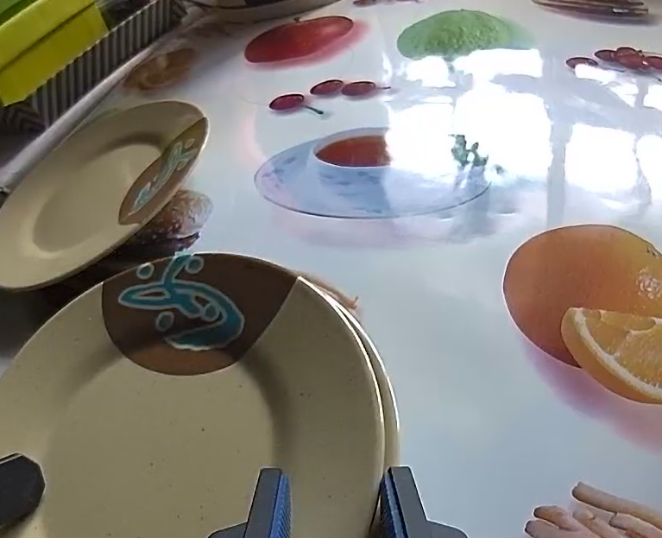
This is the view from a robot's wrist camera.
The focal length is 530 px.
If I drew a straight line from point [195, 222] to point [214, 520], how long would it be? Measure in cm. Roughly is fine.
15 cm.
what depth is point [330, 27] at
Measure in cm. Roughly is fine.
38 cm.
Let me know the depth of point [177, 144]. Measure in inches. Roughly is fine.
11 in.
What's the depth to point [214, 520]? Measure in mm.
129 mm.
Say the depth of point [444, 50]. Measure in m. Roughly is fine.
0.31 m.
